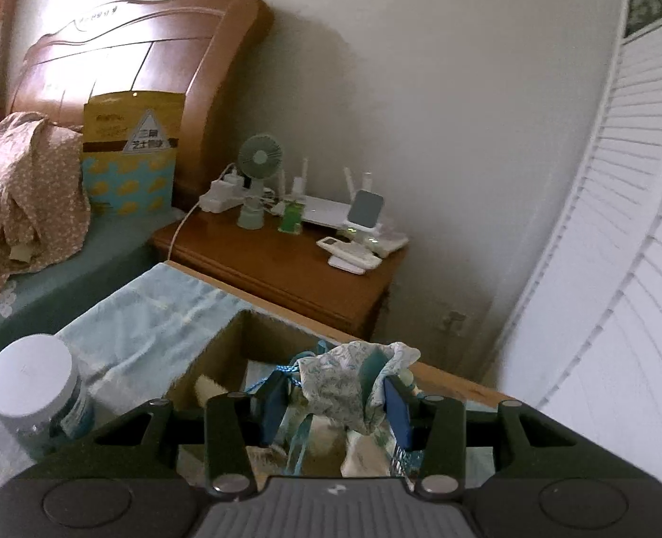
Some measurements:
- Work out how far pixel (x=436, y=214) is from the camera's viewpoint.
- Approximately 85.3 cm.
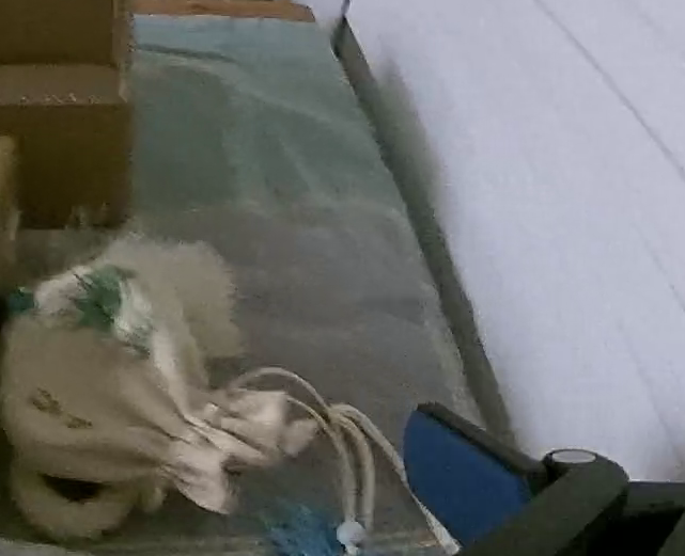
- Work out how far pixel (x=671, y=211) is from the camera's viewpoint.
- Approximately 20.6 cm.
